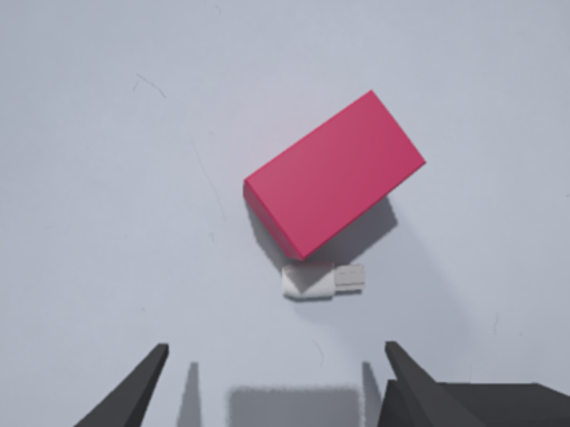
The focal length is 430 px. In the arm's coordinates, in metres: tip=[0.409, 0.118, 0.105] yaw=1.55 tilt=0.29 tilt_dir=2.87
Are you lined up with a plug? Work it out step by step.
Plug: at (321, 278)
Where the gripper would land: (267, 323)
Offset right in the picture: about 0.025 m
Offset up in the picture: about 0.023 m
Picture right, in the arm's axes = (cos(yaw), sin(yaw)) = (cos(1.55), sin(1.55)) = (0.021, 1.000)
Picture up, in the arm's axes = (-sin(yaw), cos(yaw)) = (-1.000, 0.021)
Move = offset right * picture right + offset up * picture up = 0.025 * (0.021, 1.000) + 0.023 * (-1.000, 0.021) = (-0.022, 0.025) m
New position = tip + move = (0.409, 0.118) + (-0.022, 0.025) = (0.387, 0.143) m
Distance to move = sqrt((-0.022)^2 + 0.025^2) = 0.033 m
Lined up (within 0.02 m)? 0.033 >= 0.02, so no
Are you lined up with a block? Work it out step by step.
Block: at (332, 176)
Where the gripper would land: (267, 323)
Offset right in the picture: about 0.021 m
Offset up in the picture: about 0.062 m
Picture right, in the arm's axes = (cos(yaw), sin(yaw)) = (cos(1.55), sin(1.55)) = (0.021, 1.000)
Picture up, in the arm's axes = (-sin(yaw), cos(yaw)) = (-1.000, 0.021)
Move = offset right * picture right + offset up * picture up = 0.021 * (0.021, 1.000) + 0.062 * (-1.000, 0.021) = (-0.062, 0.022) m
New position = tip + move = (0.409, 0.118) + (-0.062, 0.022) = (0.347, 0.140) m
Distance to move = sqrt((-0.062)^2 + 0.022^2) = 0.066 m
Lined up (within 0.02 m)? 0.066 >= 0.02, so no
